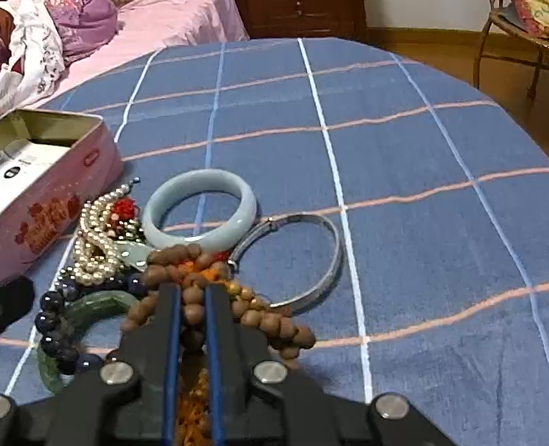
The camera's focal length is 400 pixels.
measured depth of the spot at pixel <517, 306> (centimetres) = 17.0
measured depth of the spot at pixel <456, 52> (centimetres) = 171.6
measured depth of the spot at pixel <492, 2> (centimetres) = 103.3
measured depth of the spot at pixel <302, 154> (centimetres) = 28.8
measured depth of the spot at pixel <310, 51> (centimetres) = 40.5
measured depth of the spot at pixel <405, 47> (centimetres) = 178.5
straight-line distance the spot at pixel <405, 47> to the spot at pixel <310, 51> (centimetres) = 166.4
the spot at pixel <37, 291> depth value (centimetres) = 22.4
